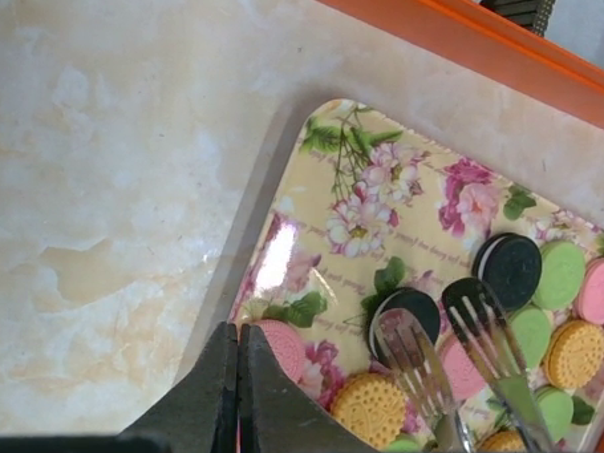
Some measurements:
Which would a vertical shutter slit moving right-to-left across the frame expose first, the orange cookie at [368, 407] or the black cookie at [509, 259]? Answer: the black cookie
Asked to hand over the right-hand one of the two as seen in the picture, which would you give, the orange cookie at [368, 407] or the black cookie at [509, 259]? Answer: the black cookie
Suppose the image were accidentally flipped left-to-right. On which side of centre would the green cookie at [563, 259] then be, left or right? Answer: left
For 'the gripper does not have the green cookie at [563, 259] on its ___ side' to be inaccurate in the camera view, which word goes in the blank, right or left? Answer: right
